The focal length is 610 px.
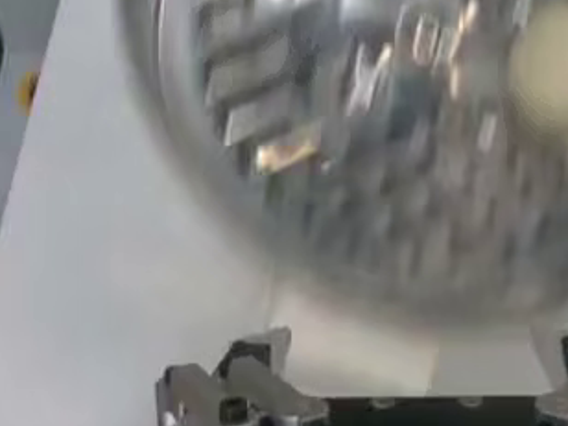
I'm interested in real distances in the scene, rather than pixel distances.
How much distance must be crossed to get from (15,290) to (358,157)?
281 millimetres

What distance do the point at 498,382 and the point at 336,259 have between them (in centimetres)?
21.6

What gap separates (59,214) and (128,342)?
0.104 meters

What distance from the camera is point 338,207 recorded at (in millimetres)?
318

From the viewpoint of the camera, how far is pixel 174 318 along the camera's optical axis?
461 mm

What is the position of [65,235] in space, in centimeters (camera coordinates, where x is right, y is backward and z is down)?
(-15.3, -46.5, 1.5)

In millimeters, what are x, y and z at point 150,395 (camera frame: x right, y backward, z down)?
(-93, -458, 130)

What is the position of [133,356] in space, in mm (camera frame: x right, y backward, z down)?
(-105, -460, 103)

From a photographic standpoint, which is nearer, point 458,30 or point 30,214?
point 458,30

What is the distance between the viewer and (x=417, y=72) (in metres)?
0.319

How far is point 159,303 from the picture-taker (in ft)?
1.514

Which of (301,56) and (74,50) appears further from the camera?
(74,50)

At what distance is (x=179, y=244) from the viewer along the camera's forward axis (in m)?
0.463

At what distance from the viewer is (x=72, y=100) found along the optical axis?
0.469 metres

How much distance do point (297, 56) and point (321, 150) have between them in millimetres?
51

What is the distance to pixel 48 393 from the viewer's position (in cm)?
46.0

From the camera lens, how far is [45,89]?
18.50 inches

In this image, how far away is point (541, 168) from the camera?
310 mm

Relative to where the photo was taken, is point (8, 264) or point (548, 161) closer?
point (548, 161)

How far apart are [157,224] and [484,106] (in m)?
0.256

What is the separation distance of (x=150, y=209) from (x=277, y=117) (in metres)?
0.179
